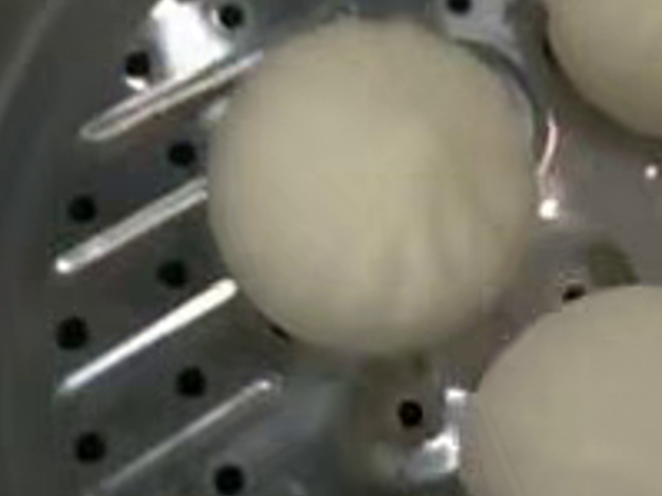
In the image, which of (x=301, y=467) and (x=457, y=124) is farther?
(x=301, y=467)

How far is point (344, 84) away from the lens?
0.23 meters

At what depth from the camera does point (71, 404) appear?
0.839 feet

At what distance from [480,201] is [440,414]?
0.06 m

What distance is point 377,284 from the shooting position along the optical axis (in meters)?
0.23

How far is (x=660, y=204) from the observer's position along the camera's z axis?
277mm

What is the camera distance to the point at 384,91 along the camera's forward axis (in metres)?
0.22

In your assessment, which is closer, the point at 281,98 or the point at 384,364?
the point at 281,98

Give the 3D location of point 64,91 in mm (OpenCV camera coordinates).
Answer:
(-57, -35, 267)

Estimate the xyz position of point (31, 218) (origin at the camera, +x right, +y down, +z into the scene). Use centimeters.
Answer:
(-6.3, -0.6, 26.1)

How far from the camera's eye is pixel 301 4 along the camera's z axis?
0.28 meters

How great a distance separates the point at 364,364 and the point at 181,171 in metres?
0.06

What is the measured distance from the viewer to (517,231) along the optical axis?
0.24 metres

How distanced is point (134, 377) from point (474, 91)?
0.10 metres

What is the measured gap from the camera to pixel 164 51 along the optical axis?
275 millimetres

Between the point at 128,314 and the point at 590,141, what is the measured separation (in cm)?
12.0
